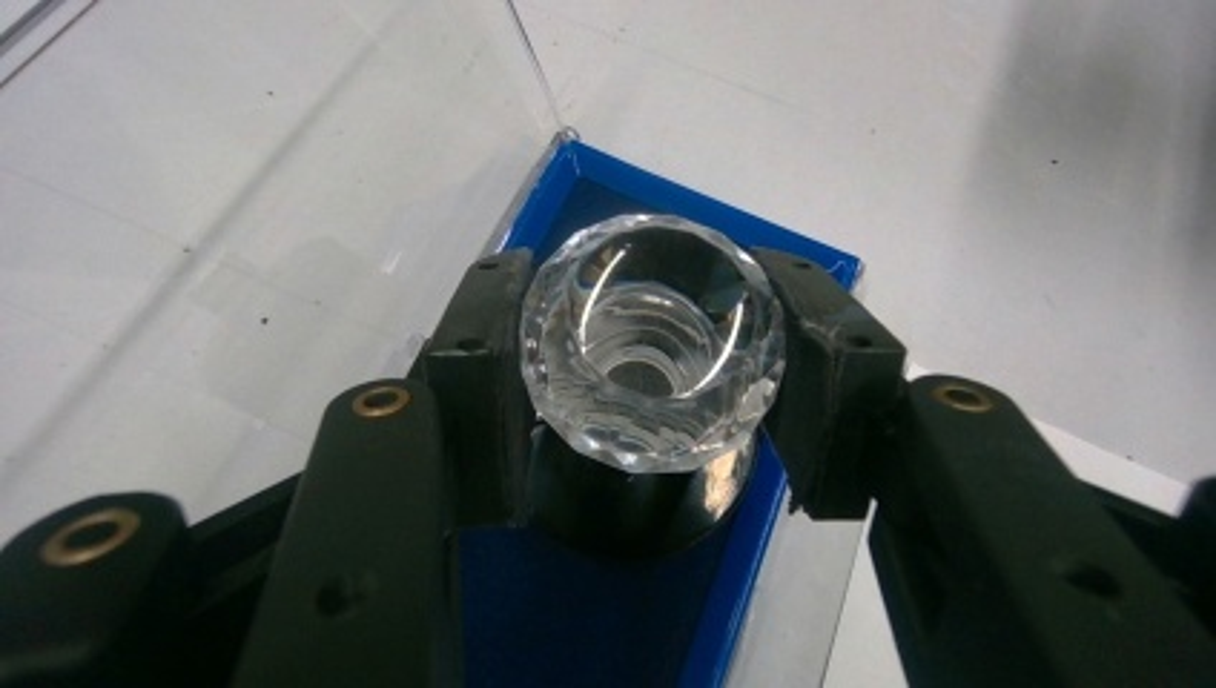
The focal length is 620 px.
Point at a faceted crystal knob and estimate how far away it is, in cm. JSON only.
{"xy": [652, 331], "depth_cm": 10.4}
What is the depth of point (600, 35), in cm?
19.9
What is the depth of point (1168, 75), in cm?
21.1
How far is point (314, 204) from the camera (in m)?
0.168
